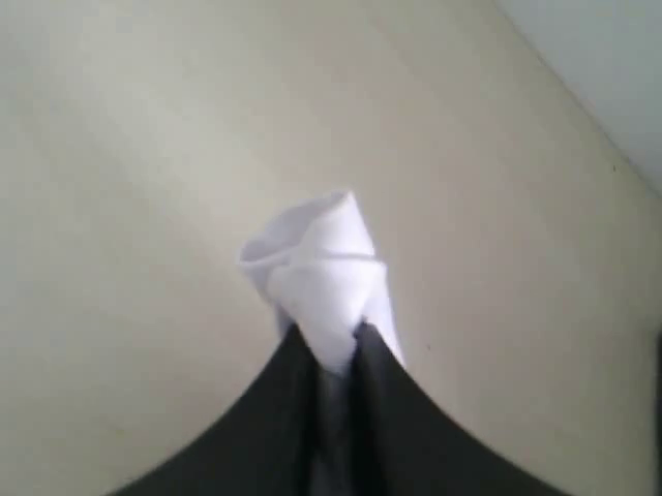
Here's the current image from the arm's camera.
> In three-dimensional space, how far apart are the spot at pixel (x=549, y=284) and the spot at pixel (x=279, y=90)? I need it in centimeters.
About 17.9 cm
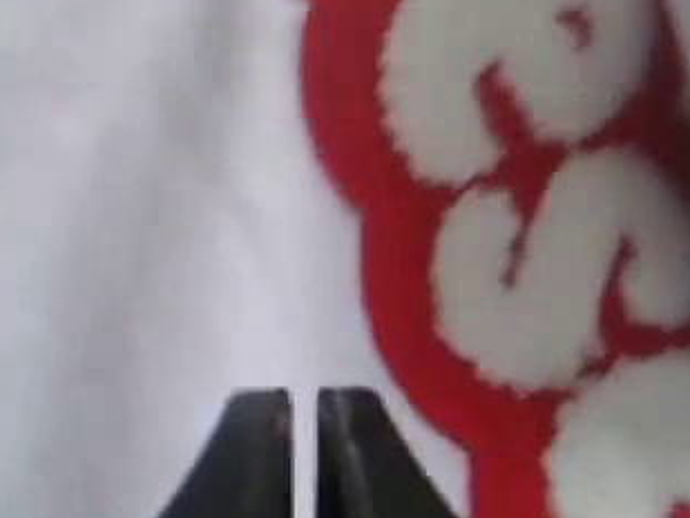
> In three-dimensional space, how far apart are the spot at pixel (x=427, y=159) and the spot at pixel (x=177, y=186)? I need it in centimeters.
About 4.6 cm
